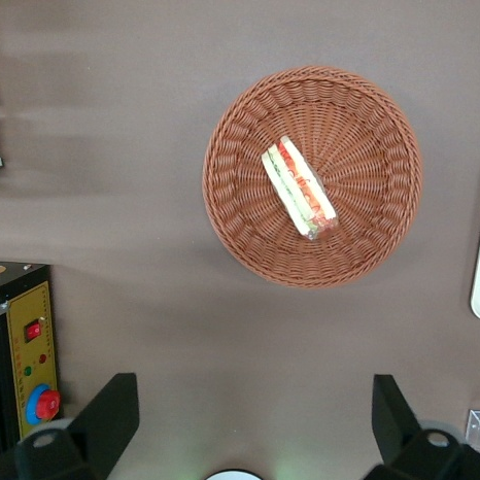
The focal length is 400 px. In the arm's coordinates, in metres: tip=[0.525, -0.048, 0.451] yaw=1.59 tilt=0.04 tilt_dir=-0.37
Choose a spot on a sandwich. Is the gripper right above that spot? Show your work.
Sandwich: pixel (299, 187)
Spot straight below the gripper: (282, 227)
Offset right in the image ≈ 0.023 m
Offset up in the image ≈ 0.061 m
Image right, in the arm's axes = (cos(yaw), sin(yaw)) = (cos(1.59), sin(1.59)) = (-0.019, 1.000)
Image up, in the arm's axes = (-sin(yaw), cos(yaw)) = (-1.000, -0.019)
Move = offset right · image right + offset up · image up = 0.023 · (-0.019, 1.000) + 0.061 · (-1.000, -0.019) = (-0.061, 0.022) m
Target = tip + move = (0.525, -0.048) + (-0.061, 0.022) = (0.464, -0.026) m
Distance to move = √((-0.061)² + 0.022²) = 0.065 m
Lined up (within 0.02 m)? 0.065 ≥ 0.02, so no
